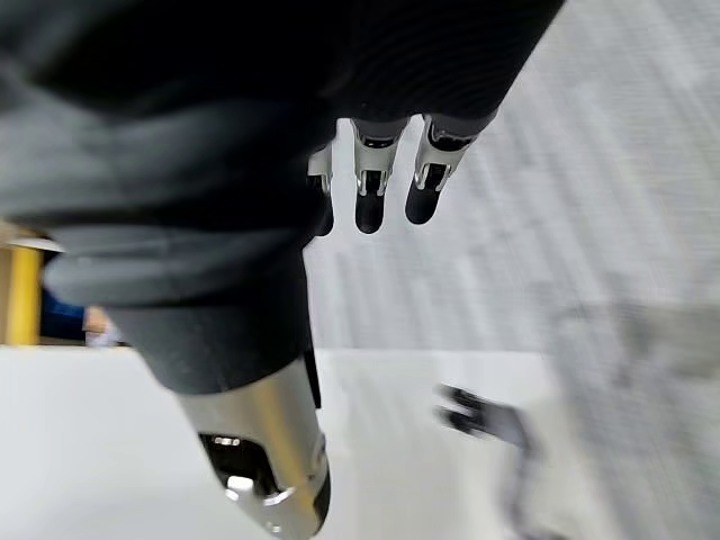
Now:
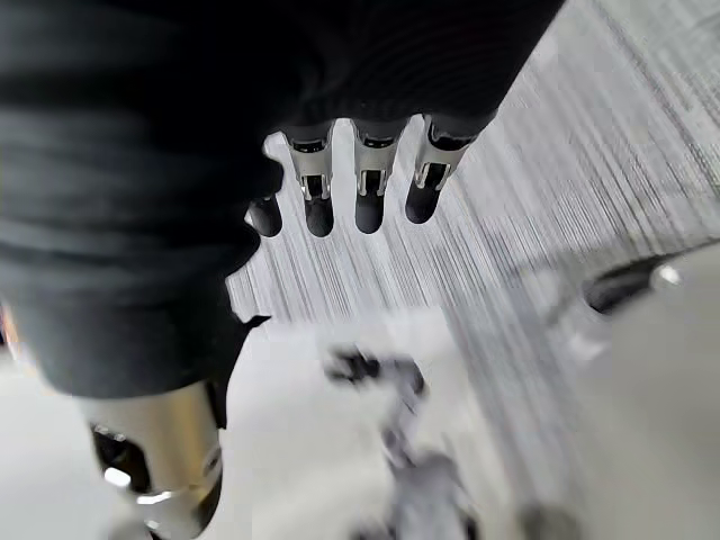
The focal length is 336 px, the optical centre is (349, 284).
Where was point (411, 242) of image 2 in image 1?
[504, 278]
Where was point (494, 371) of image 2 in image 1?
[605, 439]
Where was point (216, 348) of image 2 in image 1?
on the gripper
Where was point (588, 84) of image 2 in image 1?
out of view
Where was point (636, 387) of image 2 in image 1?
out of view
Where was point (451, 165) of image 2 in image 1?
on the gripper
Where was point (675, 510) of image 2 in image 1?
out of view
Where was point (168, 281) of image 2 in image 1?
on the gripper
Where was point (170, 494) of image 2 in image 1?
on the gripper
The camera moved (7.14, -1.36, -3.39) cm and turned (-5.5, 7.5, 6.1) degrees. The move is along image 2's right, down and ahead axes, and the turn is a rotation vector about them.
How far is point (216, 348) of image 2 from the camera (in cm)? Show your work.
In image 1: it moves with the camera, so can't triangulate
Depth by eye ≈ 6.6 cm
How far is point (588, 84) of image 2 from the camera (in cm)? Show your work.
In image 1: out of view, so can't triangulate
Depth by eye ≈ 47.0 cm
